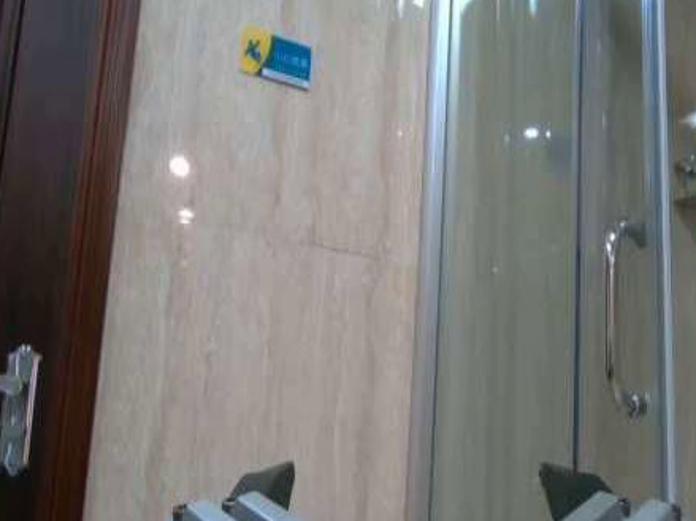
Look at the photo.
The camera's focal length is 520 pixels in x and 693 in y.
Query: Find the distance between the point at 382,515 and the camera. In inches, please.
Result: 34.2
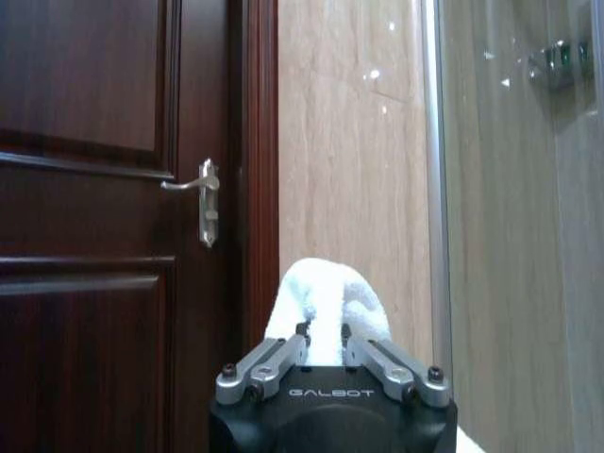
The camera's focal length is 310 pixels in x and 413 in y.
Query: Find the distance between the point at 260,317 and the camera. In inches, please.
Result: 24.6
